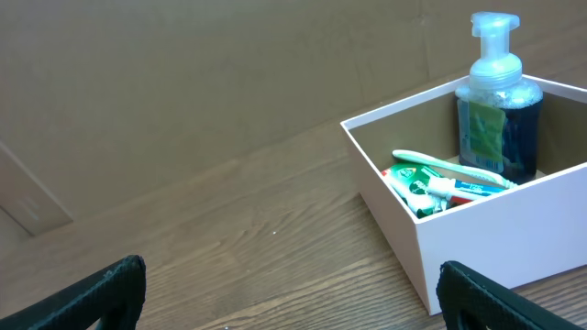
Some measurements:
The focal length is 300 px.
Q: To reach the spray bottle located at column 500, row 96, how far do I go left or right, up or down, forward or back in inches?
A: 7.6 right, then 0.3 up, then 8.1 forward
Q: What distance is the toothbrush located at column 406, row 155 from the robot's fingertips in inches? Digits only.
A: 11.8
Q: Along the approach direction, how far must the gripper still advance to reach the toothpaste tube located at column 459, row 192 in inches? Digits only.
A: 6.7
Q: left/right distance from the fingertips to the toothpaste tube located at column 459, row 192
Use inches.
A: 6.2 right
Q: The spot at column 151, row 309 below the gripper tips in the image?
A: yes
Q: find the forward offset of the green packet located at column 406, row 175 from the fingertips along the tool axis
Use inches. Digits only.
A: 9.1
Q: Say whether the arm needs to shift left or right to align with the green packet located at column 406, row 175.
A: right
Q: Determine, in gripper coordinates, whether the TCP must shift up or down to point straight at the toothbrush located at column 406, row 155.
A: down
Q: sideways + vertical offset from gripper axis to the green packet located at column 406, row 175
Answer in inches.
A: 5.1 right, then 3.5 down
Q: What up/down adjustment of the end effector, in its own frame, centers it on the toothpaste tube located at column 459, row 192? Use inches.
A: 2.9 down
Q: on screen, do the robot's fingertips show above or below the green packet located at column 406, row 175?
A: below
